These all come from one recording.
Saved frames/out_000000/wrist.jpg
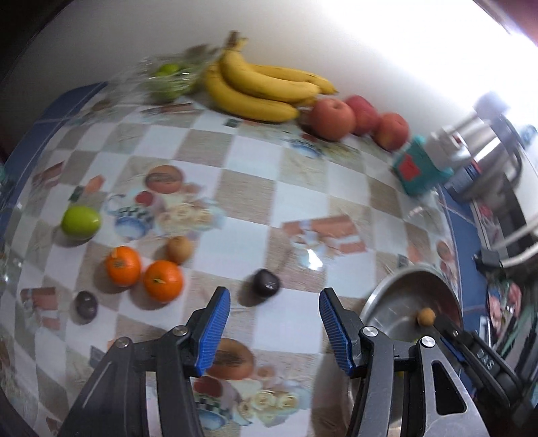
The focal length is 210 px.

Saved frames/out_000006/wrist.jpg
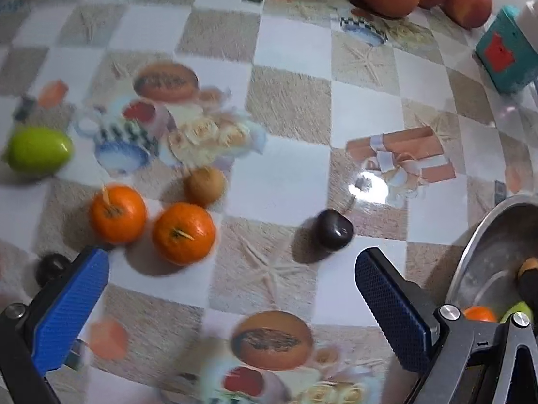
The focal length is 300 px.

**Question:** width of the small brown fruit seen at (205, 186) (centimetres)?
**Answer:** 2.7 centimetres

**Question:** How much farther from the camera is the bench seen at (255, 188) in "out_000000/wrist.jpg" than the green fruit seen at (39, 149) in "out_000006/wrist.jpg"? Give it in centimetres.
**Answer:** 5.8 centimetres

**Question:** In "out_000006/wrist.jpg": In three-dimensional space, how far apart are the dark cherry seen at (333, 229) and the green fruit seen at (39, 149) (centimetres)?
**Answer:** 19.9 centimetres

